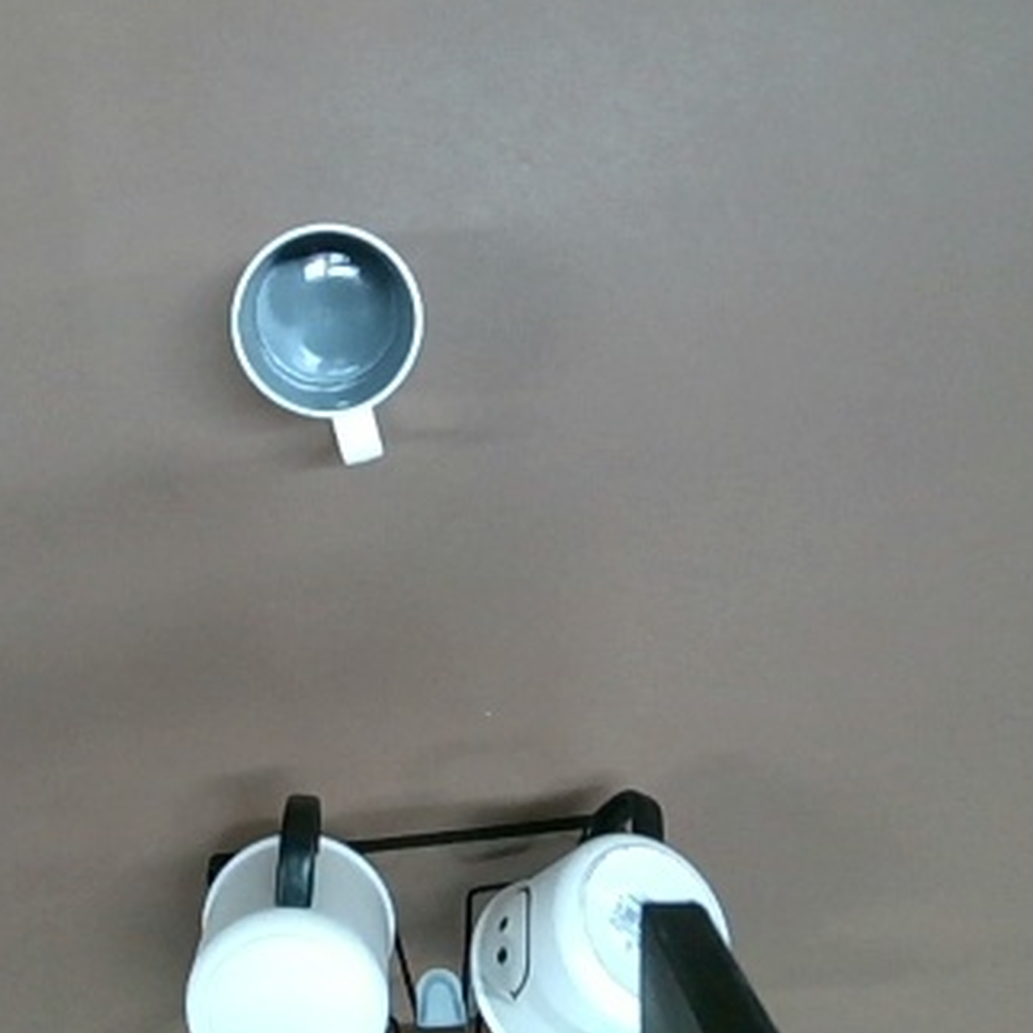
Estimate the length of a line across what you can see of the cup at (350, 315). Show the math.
True size ≈ 8.8 cm
Edges: (275, 404), (399, 260)
Size in pixels = √((399 - 275)² + (404 - 260)²) = 190 px
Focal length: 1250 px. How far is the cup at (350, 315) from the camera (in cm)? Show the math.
Depth = focal length · true size / size in pixels = 1250 · 8.8 / 190 = 57.9 cm
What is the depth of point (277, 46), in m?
0.603
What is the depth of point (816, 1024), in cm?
68.7
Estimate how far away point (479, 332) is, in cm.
62.6
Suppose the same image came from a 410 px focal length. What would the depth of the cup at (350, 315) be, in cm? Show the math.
Depth = focal length · true size / size in pixels = 410 · 8.8 / 190 = 19.0 cm
